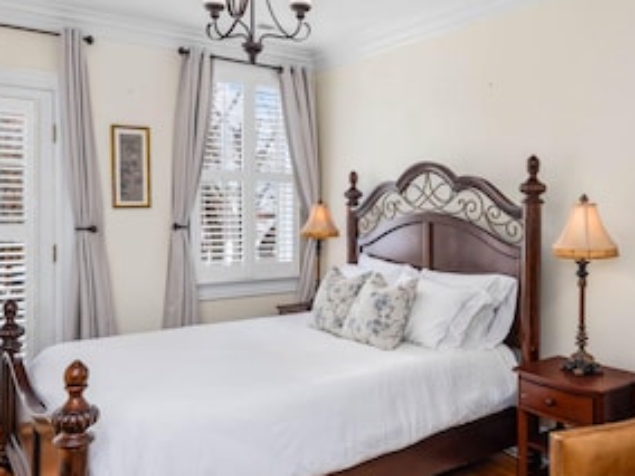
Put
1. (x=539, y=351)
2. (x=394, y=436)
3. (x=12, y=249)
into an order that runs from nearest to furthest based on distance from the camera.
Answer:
1. (x=394, y=436)
2. (x=539, y=351)
3. (x=12, y=249)

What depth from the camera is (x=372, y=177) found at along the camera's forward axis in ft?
15.6

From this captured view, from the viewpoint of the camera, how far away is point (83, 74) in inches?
167

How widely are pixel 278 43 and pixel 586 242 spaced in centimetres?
302

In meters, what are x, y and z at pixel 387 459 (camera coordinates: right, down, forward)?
(0.33, 1.01, 2.94)

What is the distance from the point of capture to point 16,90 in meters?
4.13

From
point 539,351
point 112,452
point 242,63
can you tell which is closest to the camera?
point 112,452

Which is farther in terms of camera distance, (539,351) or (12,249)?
(12,249)

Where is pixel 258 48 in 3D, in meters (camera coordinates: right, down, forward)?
(-0.23, -0.78, 2.59)

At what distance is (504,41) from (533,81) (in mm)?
342

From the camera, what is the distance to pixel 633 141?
302cm

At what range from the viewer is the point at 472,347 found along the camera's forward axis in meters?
3.32

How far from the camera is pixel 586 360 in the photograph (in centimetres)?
293

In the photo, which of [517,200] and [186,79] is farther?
[186,79]

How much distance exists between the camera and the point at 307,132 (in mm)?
5139

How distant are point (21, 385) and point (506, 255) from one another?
249 centimetres

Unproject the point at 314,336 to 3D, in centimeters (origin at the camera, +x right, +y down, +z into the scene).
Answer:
(-1, 56, 367)

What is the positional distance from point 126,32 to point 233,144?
1087 millimetres

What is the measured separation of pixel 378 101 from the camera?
4655 millimetres

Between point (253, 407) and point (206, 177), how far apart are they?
2630 millimetres

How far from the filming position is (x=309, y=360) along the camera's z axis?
312 cm

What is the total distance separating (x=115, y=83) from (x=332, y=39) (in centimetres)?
162

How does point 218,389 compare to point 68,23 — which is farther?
point 68,23
